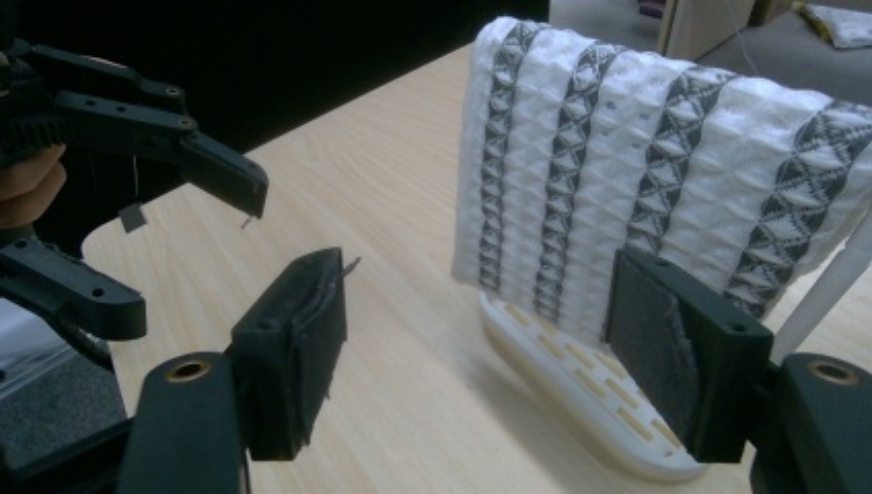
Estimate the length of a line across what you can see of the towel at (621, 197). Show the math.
Physical span ~ 13.8 cm
Edge pixels: (460, 157), (831, 250)
Apparent span = sqrt((831 - 460)**2 + (250 - 157)**2) = 382 px
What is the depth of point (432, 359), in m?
0.301
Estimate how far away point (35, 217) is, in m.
0.202
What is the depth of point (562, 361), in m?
0.273
